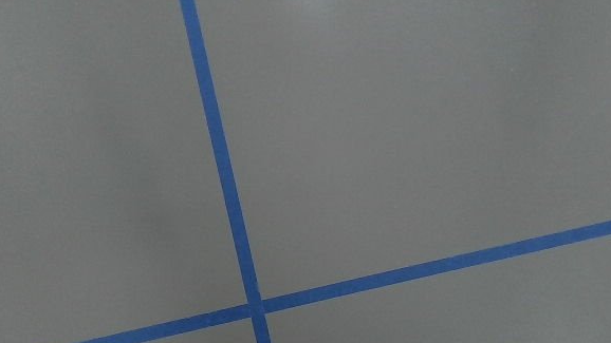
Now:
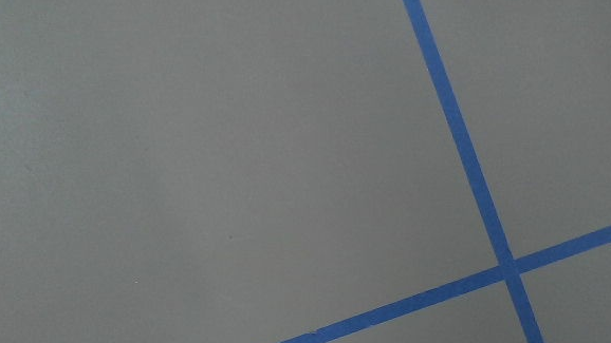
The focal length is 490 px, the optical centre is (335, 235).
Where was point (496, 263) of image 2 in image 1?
[245, 301]
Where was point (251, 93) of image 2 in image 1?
[34, 112]
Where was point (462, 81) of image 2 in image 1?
[235, 133]
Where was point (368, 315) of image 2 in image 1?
[120, 335]
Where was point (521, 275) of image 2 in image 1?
[266, 315]
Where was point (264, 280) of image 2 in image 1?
[24, 291]
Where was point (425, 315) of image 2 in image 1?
[174, 341]
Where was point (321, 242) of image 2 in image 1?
[84, 262]
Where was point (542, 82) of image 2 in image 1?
[307, 145]
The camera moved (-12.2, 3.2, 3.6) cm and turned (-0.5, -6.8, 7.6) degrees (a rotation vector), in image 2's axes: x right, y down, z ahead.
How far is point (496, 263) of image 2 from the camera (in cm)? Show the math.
Match in image 1: (245, 301)
Lens distortion: small
Without the rotation = (245, 301) rotated by (0.5, 6.8, -7.6) degrees = (313, 303)
Parallax in x = 313 - 496 = -183 px
Pixels from centre = 313 - 335 = -22 px
Depth = (focal length × move right - pixels from centre × move ahead) / parallax = (490 × (-12.2) - (-22) × 3.6) / (-183) = (-5978 - (-79.2)) / (-183) = -5898.8 / (-183) = 32.2 cm
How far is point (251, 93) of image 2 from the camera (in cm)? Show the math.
Match in image 1: (34, 112)
Lens distortion: small
Without the rotation = (34, 112) rotated by (0.5, 6.8, -7.6) degrees = (96, 150)
Parallax in x = 96 - 251 = -155 px
Pixels from centre = 96 - 335 = -239 px
Depth = (focal length × move right - pixels from centre × move ahead) / parallax = (490 × (-12.2) - (-239) × 3.6) / (-155) = (-5978 - (-860.4)) / (-155) = -5117.6 / (-155) = 33.0 cm
